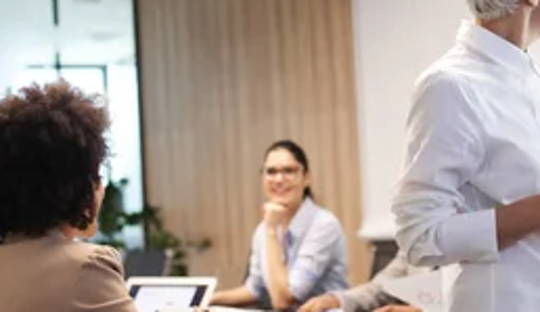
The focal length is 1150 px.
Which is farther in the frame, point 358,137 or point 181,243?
point 181,243

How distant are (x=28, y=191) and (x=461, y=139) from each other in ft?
2.90

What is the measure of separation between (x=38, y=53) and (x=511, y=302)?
6876 mm

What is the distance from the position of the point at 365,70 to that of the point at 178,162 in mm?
2350

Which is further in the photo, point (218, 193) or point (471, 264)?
point (218, 193)

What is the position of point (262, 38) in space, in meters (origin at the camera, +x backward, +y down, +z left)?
(-7.64, -0.77, 0.05)

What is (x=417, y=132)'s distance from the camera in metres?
2.10

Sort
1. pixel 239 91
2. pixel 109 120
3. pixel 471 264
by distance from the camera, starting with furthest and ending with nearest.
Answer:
pixel 239 91, pixel 109 120, pixel 471 264

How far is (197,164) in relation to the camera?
329 inches

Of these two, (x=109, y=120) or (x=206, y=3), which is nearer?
(x=109, y=120)

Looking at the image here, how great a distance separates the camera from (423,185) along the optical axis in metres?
2.08

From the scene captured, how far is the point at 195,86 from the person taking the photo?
27.5 ft

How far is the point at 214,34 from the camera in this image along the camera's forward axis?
26.7ft

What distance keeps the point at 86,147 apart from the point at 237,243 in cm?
553

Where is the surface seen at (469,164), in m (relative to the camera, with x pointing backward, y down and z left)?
(-2.07, 0.01, -0.36)

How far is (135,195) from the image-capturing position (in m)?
8.91

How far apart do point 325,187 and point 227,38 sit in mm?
1534

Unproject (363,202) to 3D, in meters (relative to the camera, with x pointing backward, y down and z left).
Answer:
(-6.70, 0.27, -0.54)

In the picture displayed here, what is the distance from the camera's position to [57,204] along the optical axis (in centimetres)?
236

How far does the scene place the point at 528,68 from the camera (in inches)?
85.3

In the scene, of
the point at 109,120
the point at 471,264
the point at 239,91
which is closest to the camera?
the point at 471,264

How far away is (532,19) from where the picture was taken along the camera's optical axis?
2.19 metres

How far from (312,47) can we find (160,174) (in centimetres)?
216
